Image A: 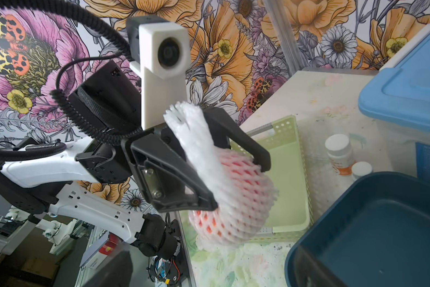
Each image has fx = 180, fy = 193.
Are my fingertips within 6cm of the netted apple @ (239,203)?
Yep
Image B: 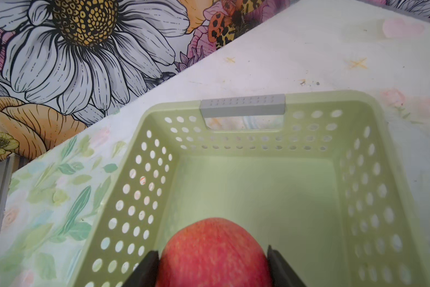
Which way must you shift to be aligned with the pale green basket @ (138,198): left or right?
left
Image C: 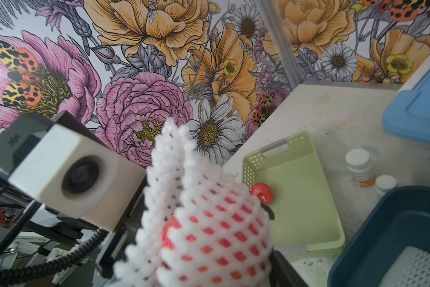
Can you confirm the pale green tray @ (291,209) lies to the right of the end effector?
Yep
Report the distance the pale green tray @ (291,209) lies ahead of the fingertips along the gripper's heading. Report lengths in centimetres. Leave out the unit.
30.9
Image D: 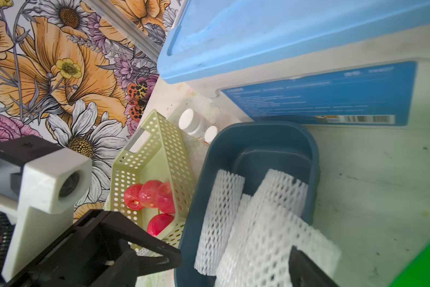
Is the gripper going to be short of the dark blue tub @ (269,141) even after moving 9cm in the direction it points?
Yep
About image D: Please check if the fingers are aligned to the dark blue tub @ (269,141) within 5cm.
Nope
